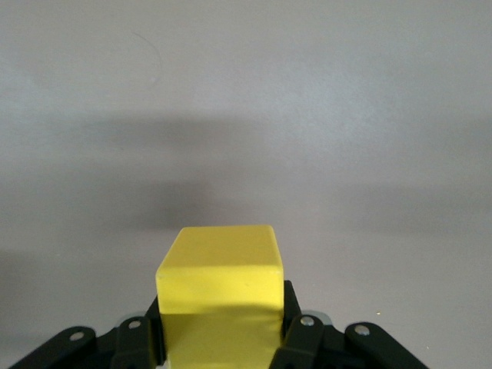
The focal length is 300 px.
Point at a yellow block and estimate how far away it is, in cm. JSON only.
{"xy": [219, 277], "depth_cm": 11.6}
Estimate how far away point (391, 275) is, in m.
0.351
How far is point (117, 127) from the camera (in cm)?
31.4
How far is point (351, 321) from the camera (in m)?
0.364
